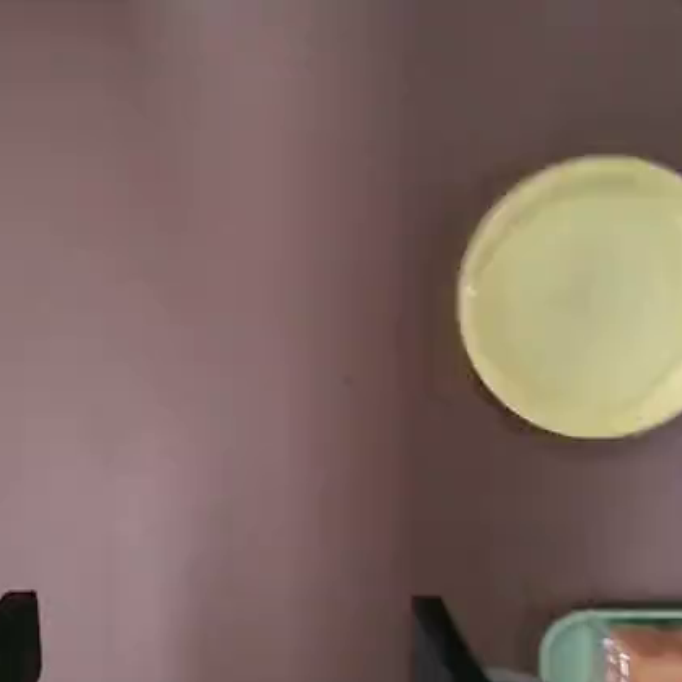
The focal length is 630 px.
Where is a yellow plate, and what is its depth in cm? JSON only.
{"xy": [604, 284], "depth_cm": 43.2}
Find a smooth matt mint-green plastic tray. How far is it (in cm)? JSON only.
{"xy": [572, 647], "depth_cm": 45.8}
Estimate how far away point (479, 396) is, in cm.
45.1
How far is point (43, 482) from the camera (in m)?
0.484
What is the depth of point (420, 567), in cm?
46.5
